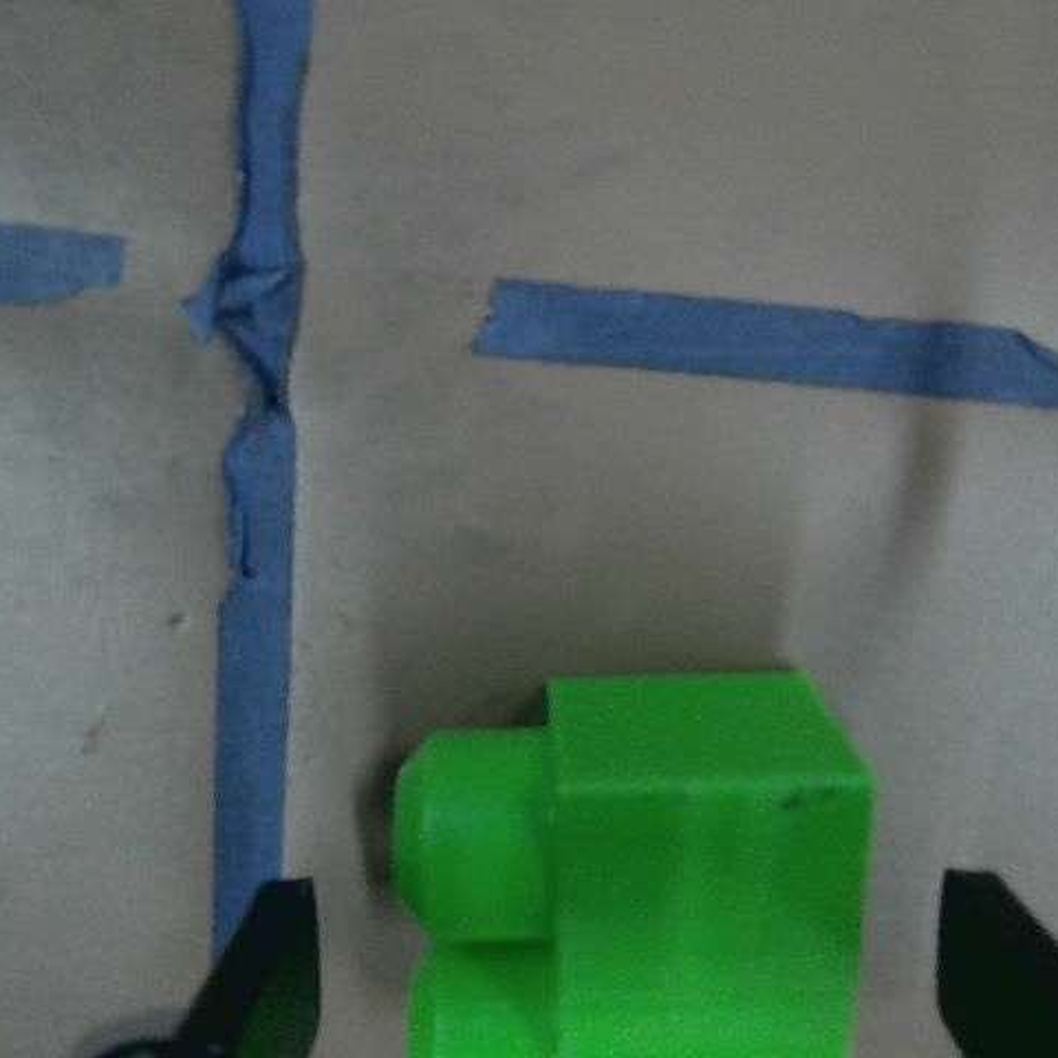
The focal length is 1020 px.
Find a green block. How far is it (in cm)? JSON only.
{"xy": [633, 876], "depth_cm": 12.1}
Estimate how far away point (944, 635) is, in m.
0.150
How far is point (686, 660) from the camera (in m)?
0.149
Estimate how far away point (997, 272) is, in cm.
13.5
